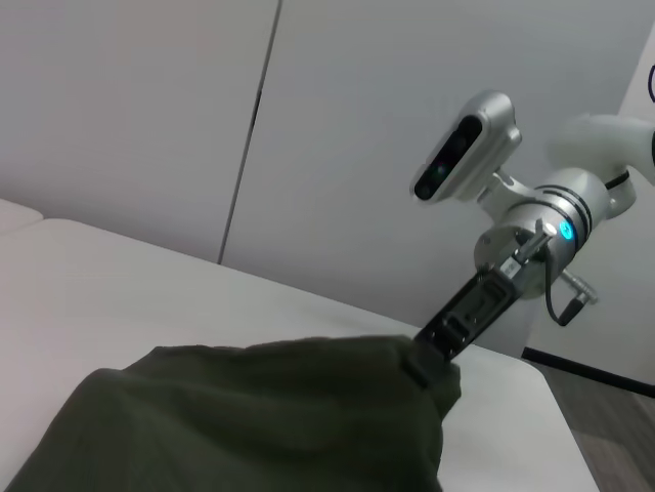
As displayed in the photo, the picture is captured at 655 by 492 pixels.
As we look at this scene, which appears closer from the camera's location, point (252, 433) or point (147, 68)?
point (252, 433)

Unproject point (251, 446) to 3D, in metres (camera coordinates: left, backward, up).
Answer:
(0.042, -0.382, -0.120)

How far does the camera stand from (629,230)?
267.4 centimetres

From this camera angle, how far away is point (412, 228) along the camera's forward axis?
74.5 centimetres

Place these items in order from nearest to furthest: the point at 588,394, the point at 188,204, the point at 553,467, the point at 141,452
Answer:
1. the point at 141,452
2. the point at 553,467
3. the point at 188,204
4. the point at 588,394

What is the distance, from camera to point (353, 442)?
391 mm

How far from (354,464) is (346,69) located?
0.461 m

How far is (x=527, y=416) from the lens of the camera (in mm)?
572

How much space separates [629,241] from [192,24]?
2.467 meters

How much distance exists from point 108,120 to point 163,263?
199mm

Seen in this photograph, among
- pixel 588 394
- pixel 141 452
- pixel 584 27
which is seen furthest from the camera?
pixel 588 394

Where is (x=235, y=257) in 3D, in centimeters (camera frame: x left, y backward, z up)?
(10.6, -77.9, -1.0)

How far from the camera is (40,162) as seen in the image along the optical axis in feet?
2.546

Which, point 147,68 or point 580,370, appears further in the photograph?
point 580,370

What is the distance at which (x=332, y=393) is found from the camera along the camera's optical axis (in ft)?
1.331

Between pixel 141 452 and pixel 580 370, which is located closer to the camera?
pixel 141 452

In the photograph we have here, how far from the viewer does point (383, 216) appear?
0.745 meters

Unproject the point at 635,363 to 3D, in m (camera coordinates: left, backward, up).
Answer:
(-1.424, -2.859, -0.514)

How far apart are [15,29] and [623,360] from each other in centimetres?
284.5

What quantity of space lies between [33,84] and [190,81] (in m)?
0.193

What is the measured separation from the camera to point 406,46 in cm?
68.9

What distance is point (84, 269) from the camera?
619 millimetres

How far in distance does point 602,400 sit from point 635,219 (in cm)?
78.8
